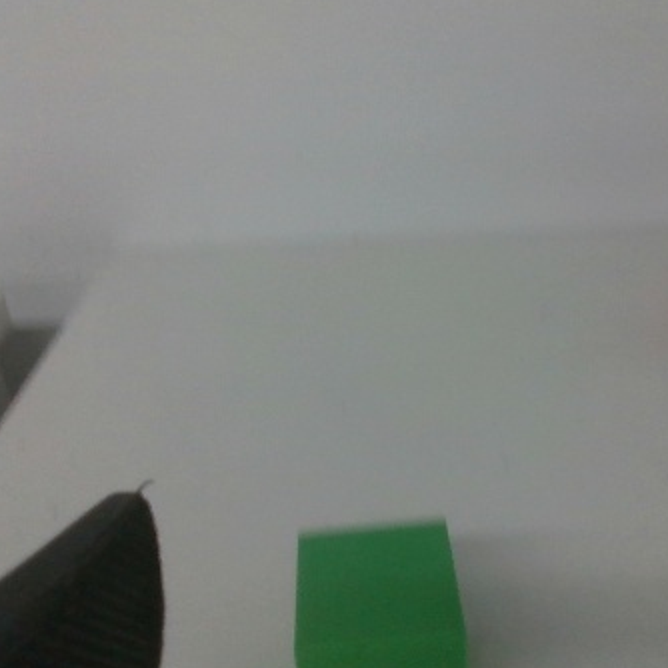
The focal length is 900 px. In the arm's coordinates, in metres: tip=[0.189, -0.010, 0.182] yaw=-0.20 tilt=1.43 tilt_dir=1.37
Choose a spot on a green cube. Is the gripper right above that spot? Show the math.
Green cube: at (381, 599)
Where the gripper would land: below the picture
Error right in the picture: about -0.015 m
Error up in the picture: about 0.104 m
Picture right, in the arm's axes = (cos(yaw), sin(yaw)) = (cos(-0.20), sin(-0.20)) = (0.980, -0.199)
Picture up, in the arm's axes = (-sin(yaw), cos(yaw)) = (0.199, 0.980)
Move = error right * picture right + error up * picture up = -0.015 * (0.980, -0.199) + 0.104 * (0.199, 0.980) = (0.006, 0.105) m
Goal = tip + move = (0.189, -0.010) + (0.006, 0.105) = (0.195, 0.095) m
Distance to move = sqrt(0.006^2 + 0.105^2) = 0.105 m
Lined up (within 0.02 m)? 0.105 >= 0.02, so no
